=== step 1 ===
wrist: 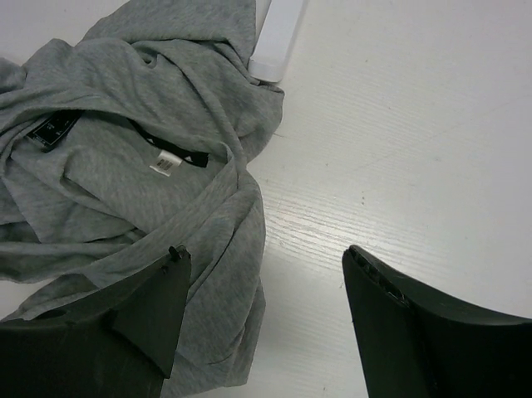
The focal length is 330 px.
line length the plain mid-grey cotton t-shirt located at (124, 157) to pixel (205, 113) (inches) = 2.9
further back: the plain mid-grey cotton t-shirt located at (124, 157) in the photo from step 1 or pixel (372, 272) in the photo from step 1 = plain mid-grey cotton t-shirt located at (124, 157) in the photo from step 1
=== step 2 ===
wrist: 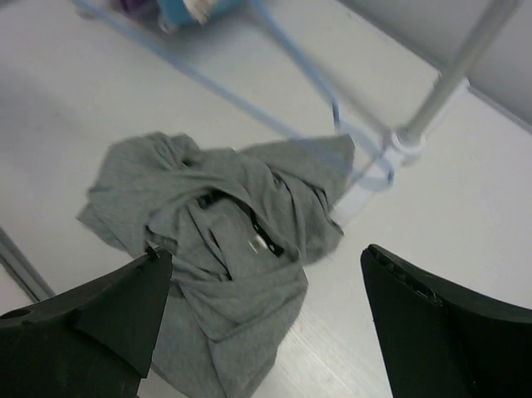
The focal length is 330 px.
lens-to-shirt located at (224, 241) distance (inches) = 14.1
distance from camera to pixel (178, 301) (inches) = 14.4
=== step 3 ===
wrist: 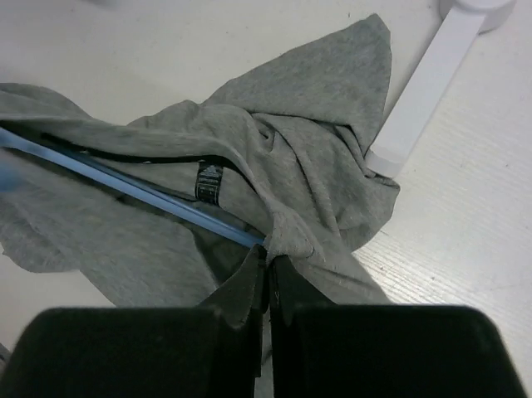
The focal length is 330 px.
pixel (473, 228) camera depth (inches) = 10.1
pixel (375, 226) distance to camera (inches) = 10.0
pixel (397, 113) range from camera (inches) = 10.4
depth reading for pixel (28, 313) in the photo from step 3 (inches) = 12.0
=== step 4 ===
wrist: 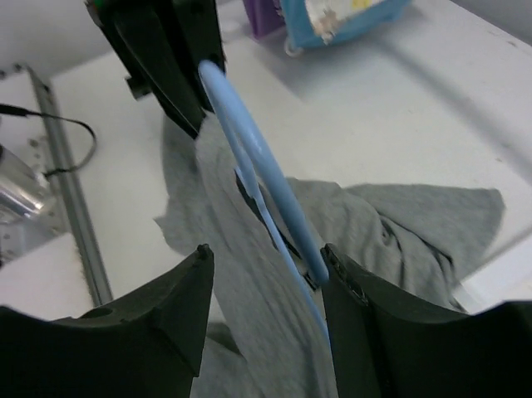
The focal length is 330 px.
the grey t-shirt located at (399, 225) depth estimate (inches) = 13.5
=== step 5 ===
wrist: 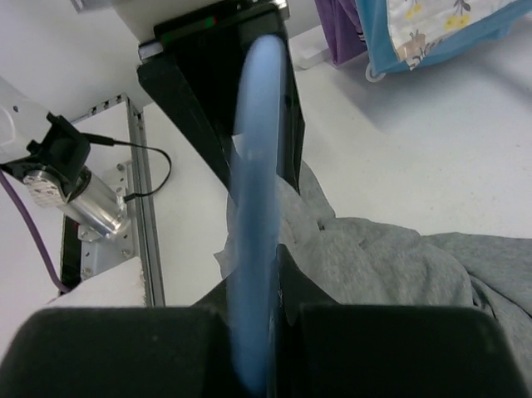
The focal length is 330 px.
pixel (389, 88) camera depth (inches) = 19.1
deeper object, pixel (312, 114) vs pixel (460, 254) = pixel (312, 114)
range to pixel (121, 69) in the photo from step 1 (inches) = 10.1
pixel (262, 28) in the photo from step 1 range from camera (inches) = 11.8
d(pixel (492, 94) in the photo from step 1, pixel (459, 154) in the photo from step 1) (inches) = 2.8
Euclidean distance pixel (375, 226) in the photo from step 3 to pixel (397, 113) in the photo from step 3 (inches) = 3.7
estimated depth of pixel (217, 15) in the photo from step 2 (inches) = 23.5
